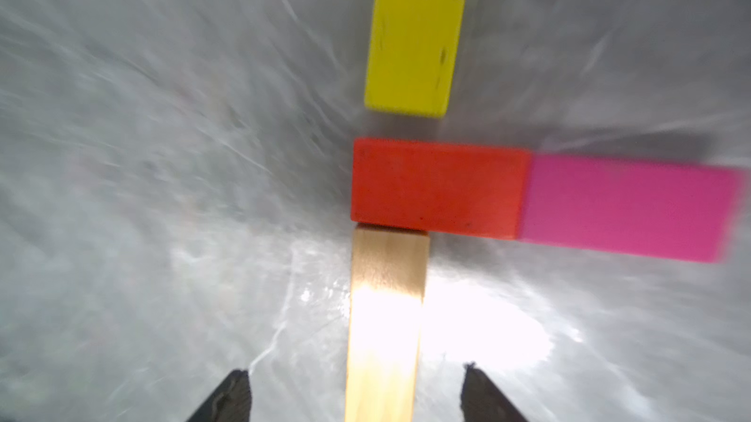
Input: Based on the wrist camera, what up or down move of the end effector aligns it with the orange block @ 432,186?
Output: 4.4 centimeters up
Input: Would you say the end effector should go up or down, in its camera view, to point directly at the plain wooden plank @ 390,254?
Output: up
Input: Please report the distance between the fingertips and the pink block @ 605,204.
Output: 10.0 centimeters
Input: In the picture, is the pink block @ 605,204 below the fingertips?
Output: no
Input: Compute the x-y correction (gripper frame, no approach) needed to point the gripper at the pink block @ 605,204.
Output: 8.5 centimeters right, then 4.2 centimeters up
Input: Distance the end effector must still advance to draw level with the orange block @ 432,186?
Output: 4.2 centimeters
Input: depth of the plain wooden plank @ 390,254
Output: 12.1 centimeters
